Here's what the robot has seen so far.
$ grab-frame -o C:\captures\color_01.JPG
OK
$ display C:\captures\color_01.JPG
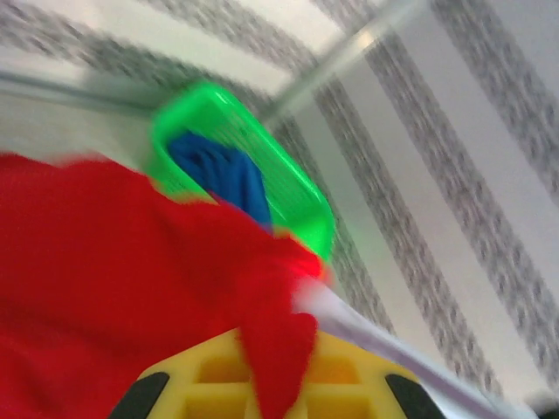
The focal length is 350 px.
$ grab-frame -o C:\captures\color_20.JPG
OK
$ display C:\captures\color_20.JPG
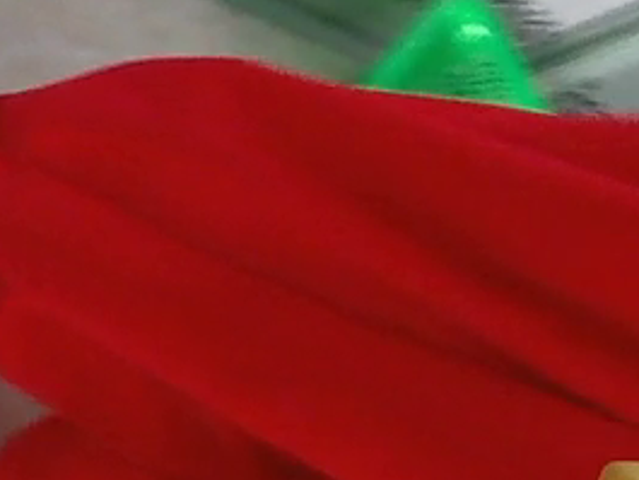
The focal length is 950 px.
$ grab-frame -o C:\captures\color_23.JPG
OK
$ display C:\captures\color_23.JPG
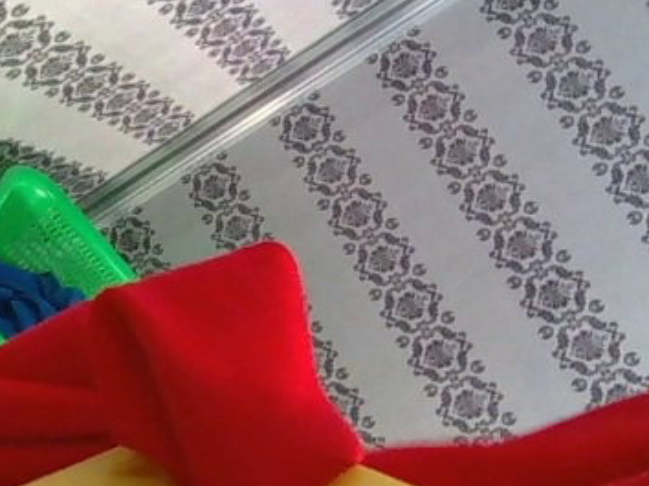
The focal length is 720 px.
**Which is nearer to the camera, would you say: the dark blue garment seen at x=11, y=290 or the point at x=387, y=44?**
That would be the dark blue garment seen at x=11, y=290.

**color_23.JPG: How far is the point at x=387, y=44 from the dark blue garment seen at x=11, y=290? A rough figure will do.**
Roughly 20 inches in a straight line.

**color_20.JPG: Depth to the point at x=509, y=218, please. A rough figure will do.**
It's about 8 inches away.

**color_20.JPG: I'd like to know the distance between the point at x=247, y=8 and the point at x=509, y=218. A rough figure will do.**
Straight line: 19 inches.

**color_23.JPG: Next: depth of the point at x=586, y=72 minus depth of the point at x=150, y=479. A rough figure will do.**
I'd say 29 inches.

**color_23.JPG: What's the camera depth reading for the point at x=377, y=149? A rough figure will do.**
That's 33 inches.

